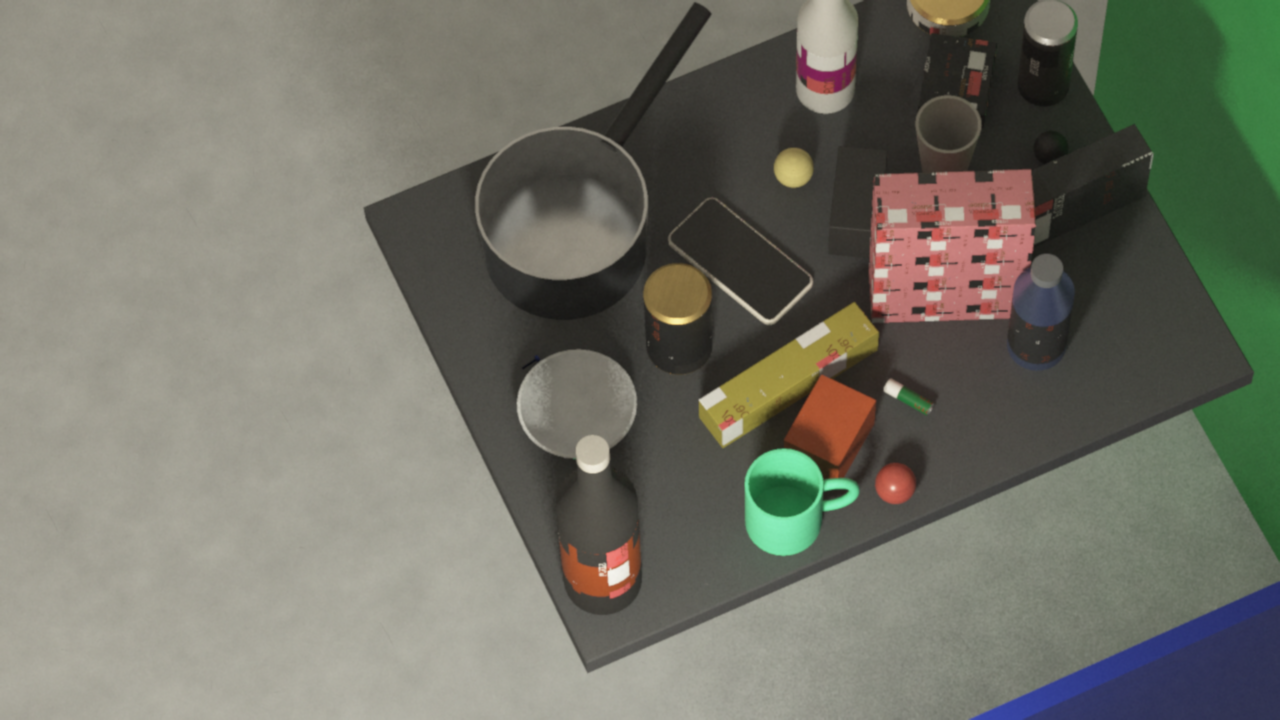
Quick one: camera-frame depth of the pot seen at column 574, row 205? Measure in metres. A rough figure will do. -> 4.3 metres.
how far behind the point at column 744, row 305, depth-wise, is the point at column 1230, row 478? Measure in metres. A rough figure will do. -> 0.7 metres.
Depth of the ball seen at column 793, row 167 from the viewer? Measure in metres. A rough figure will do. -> 4.3 metres.
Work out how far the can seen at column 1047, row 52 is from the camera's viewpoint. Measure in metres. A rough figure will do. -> 4.2 metres.
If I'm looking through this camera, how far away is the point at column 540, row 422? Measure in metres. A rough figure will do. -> 4.2 metres.
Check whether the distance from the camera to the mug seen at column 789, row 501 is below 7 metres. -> Yes.
